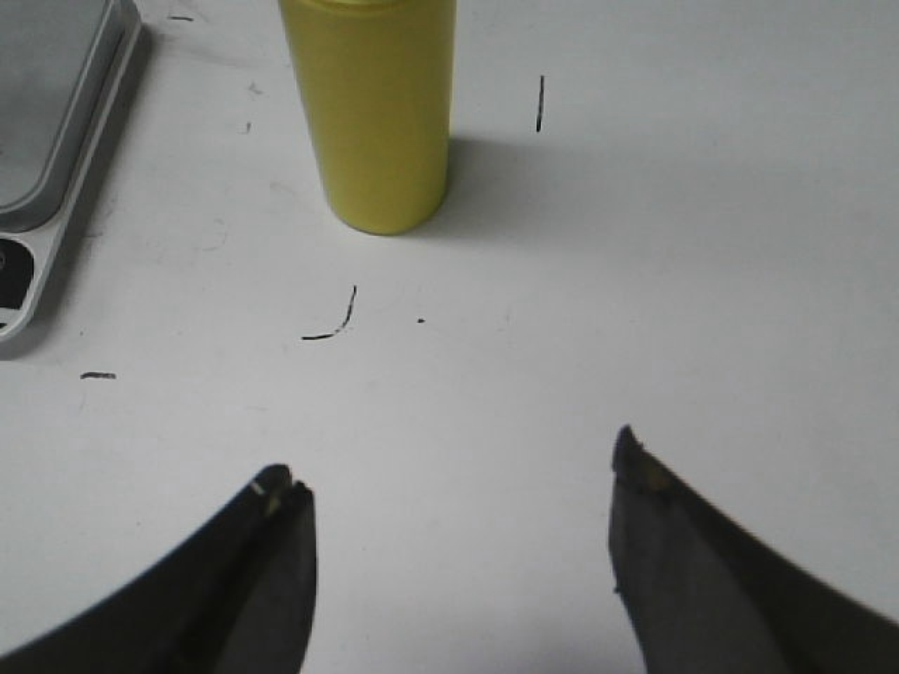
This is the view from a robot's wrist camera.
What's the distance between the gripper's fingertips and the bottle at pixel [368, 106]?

18.5 centimetres

